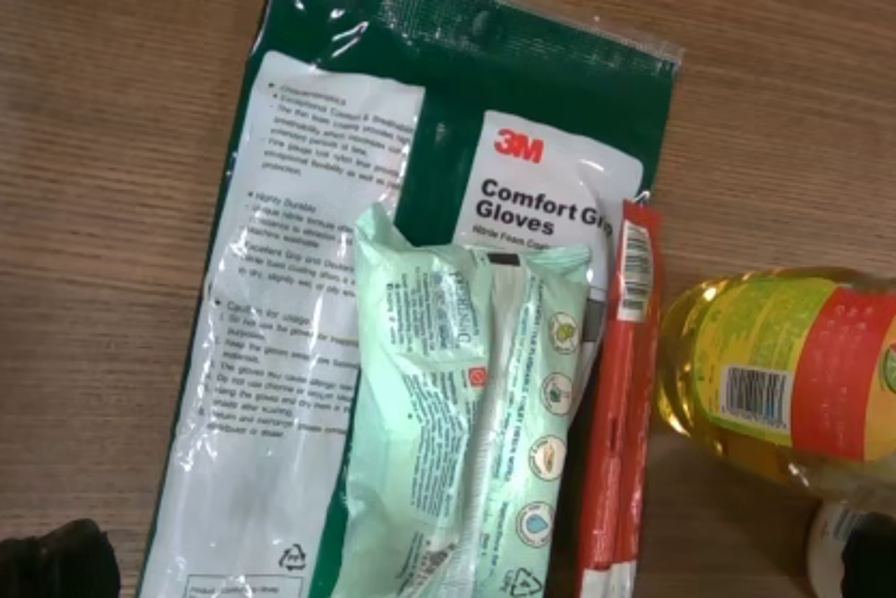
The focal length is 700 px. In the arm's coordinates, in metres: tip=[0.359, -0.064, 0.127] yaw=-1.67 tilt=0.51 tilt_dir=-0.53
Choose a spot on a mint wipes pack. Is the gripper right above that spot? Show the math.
Mint wipes pack: at (471, 310)
Spot straight below the gripper: (393, 432)
Error right in the picture ≈ 0.020 m
Error up in the picture ≈ 0.034 m
Picture right, in the arm's axes = (cos(yaw), sin(yaw)) = (cos(-1.67), sin(-1.67)) = (-0.099, -0.995)
Picture up, in the arm's axes = (-sin(yaw), cos(yaw)) = (0.995, -0.099)
Move = error right × picture right + error up × picture up = 0.020 × (-0.099, -0.995) + 0.034 × (0.995, -0.099) = (0.032, -0.023) m
Target = tip + move = (0.359, -0.064) + (0.032, -0.023) = (0.391, -0.087) m
Distance to move = √(0.032² + (-0.023)²) = 0.039 m
Lined up (within 0.02 m)? 0.039 ≥ 0.02, so no
